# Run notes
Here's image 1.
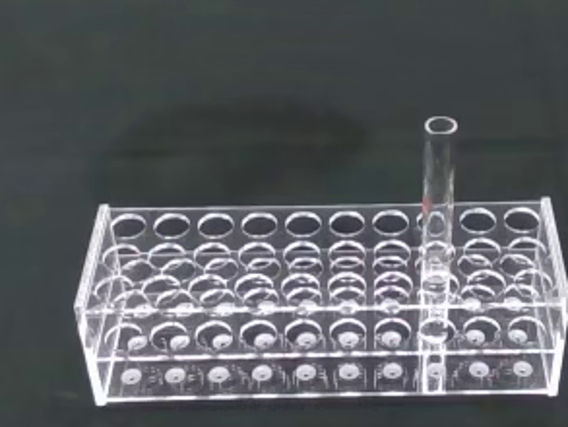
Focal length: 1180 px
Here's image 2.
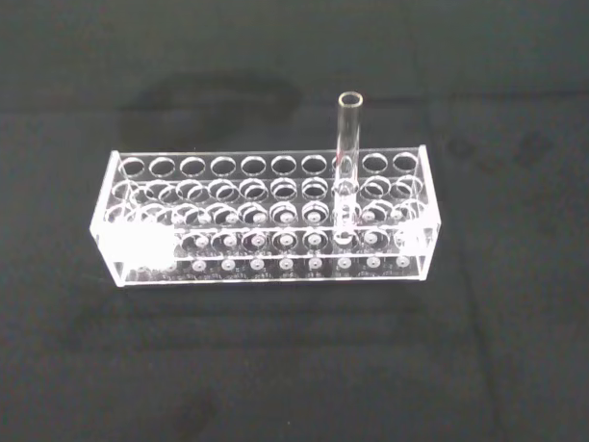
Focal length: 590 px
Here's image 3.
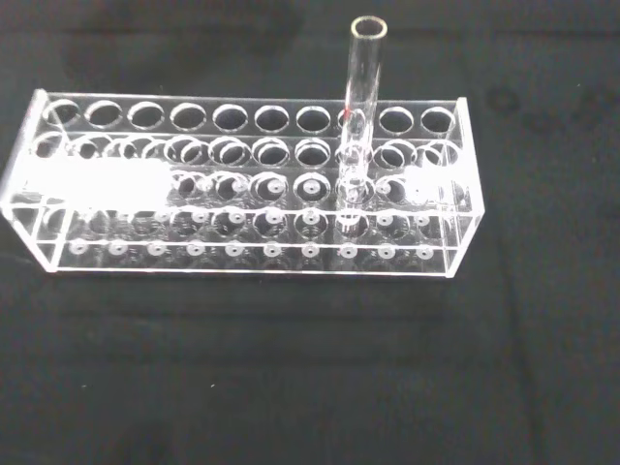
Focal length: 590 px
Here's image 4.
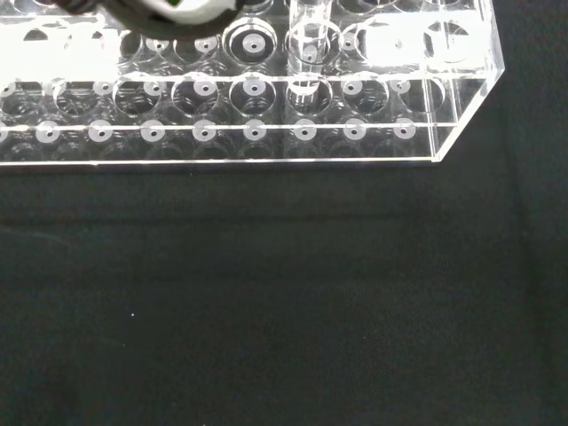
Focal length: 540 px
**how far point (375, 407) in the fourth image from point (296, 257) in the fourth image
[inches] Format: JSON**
{"value_in": 2.8}

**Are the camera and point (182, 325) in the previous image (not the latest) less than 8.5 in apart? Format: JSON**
{"value": false}

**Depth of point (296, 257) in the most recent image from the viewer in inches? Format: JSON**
{"value_in": 9.5}

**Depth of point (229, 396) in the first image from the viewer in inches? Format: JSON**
{"value_in": 25.4}

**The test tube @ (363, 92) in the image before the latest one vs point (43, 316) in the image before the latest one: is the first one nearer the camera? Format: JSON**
{"value": true}

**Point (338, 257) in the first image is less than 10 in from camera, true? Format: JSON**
{"value": false}

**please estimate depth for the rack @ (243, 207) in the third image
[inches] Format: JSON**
{"value_in": 13.1}

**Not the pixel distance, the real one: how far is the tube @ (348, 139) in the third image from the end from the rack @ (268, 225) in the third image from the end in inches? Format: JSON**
{"value_in": 3.7}

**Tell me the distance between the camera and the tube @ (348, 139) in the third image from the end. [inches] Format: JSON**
{"value_in": 16.1}

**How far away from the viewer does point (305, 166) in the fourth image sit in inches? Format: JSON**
{"value_in": 10.1}

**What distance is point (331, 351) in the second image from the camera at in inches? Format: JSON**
{"value_in": 17.1}

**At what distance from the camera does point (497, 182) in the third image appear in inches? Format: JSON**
{"value_in": 16.0}

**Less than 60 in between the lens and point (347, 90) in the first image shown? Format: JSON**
{"value": true}

